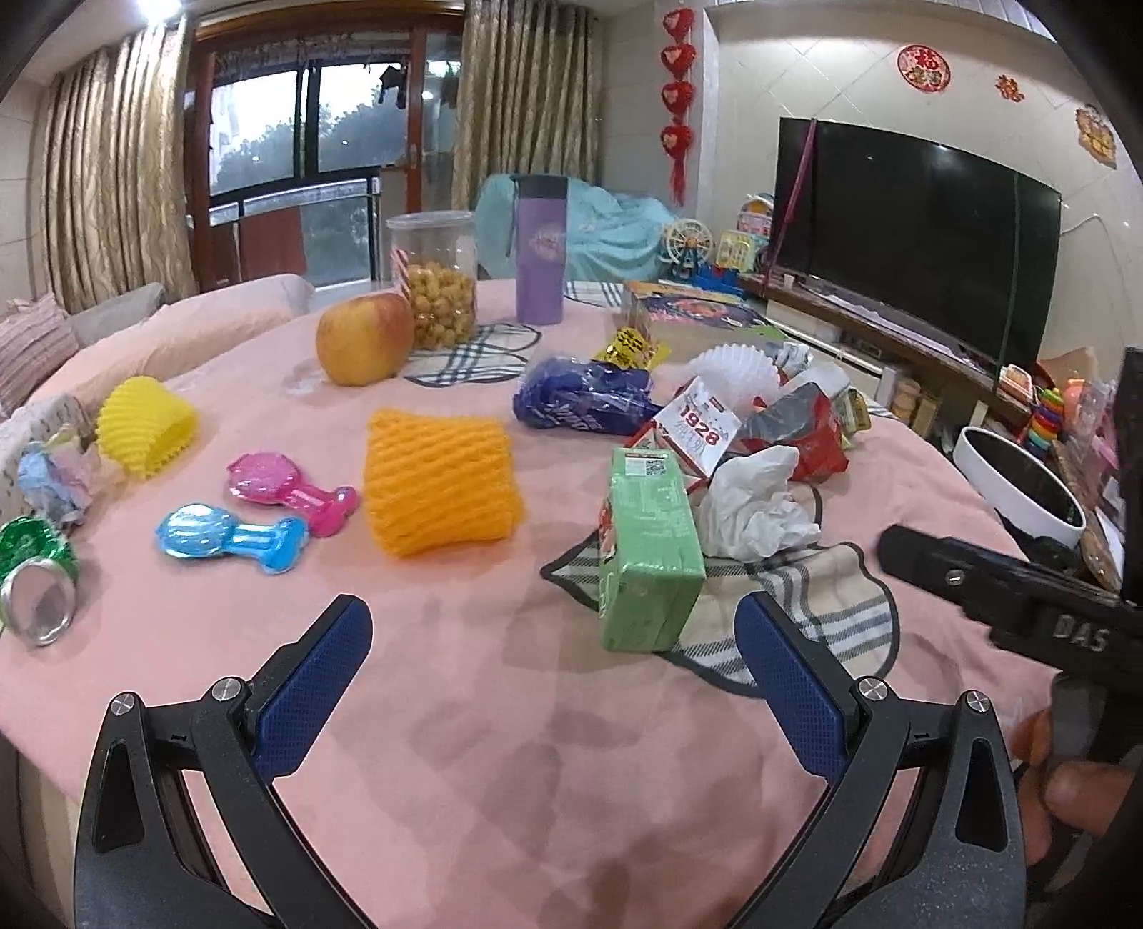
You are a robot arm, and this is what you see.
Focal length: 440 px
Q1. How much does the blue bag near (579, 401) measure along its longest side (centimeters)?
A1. It measures roughly 9.4 cm.

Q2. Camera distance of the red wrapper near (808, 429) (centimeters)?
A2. Close to 23.6 cm.

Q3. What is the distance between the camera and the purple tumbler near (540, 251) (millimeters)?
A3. Close to 481 mm.

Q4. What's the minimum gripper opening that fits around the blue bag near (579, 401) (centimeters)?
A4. The blue bag near (579, 401): about 4.9 cm.

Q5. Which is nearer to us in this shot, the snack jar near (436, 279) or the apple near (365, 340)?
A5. The apple is closest.

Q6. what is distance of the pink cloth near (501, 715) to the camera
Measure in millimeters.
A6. Around 139 mm.

